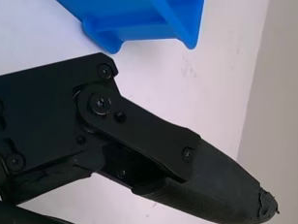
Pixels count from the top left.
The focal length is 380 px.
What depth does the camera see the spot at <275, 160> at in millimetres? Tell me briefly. 558 mm from the camera.
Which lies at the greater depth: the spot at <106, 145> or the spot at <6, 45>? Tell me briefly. The spot at <6, 45>, by depth.
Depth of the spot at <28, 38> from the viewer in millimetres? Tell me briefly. Roughly 234 mm.
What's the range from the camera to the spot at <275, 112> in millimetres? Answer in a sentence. The depth is 592 mm.
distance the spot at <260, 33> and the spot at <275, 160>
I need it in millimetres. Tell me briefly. About 227 mm apart.
